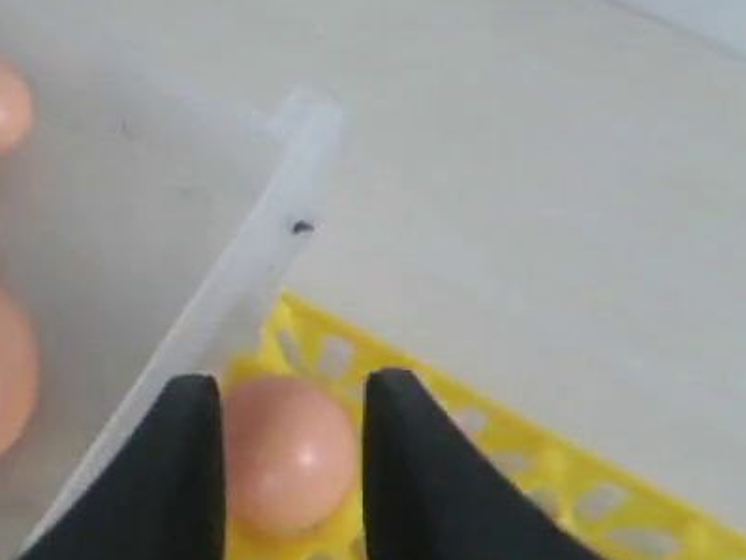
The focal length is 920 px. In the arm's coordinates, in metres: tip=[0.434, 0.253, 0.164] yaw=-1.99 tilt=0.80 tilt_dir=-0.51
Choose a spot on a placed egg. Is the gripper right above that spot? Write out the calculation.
Placed egg: at (286, 450)
Spot straight below the gripper: (208, 546)
Error right in the image ~ 0.015 m
Error up in the image ~ 0.019 m
Image right, in the arm's axes = (cos(yaw), sin(yaw)) = (cos(-1.99), sin(-1.99)) = (-0.407, -0.913)
Image up, in the arm's axes = (-sin(yaw), cos(yaw)) = (0.913, -0.407)
Move = error right * image right + error up * image up = 0.015 * (-0.407, -0.913) + 0.019 * (0.913, -0.407) = (0.011, -0.021) m
Goal = tip + move = (0.434, 0.253) + (0.011, -0.021) = (0.445, 0.232) m
Length of the move = sqrt(0.011**2 + (-0.021)**2) = 0.024 m
Lined up (within 0.02 m)? 0.024 >= 0.02, so no
